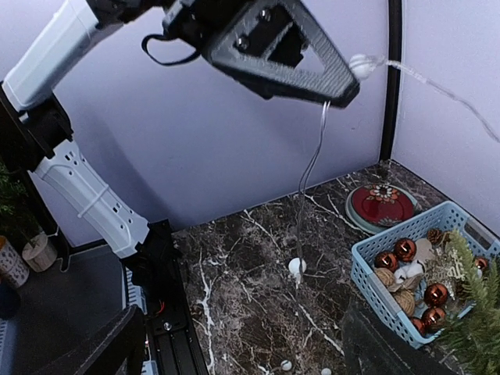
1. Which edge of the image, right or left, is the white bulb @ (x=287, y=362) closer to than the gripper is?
right
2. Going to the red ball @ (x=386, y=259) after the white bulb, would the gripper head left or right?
right
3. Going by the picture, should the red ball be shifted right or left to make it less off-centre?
left
